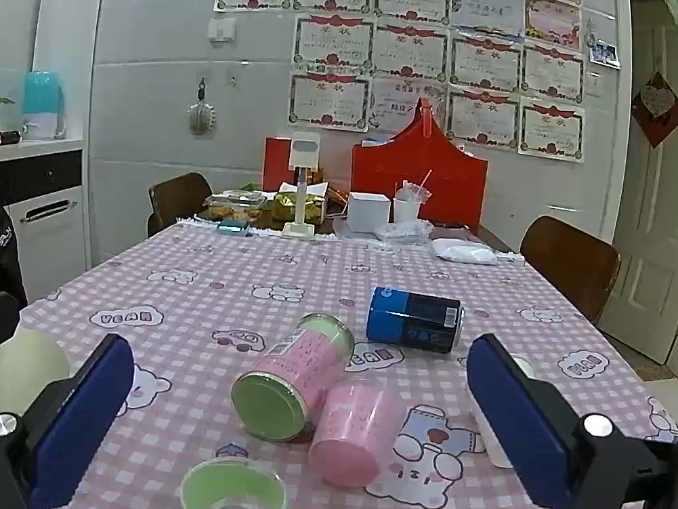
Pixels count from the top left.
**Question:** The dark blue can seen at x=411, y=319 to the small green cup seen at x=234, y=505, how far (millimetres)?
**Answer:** Around 296 millimetres.

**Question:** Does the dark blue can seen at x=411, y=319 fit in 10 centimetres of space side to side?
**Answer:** yep

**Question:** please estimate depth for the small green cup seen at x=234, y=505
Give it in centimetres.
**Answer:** It's 24.1 centimetres away.

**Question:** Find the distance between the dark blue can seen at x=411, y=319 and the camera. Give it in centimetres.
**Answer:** Close to 46.4 centimetres.

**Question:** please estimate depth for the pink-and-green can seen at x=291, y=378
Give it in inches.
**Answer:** I'd estimate 12.2 inches.

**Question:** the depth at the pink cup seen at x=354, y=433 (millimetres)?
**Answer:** Looks like 261 millimetres.

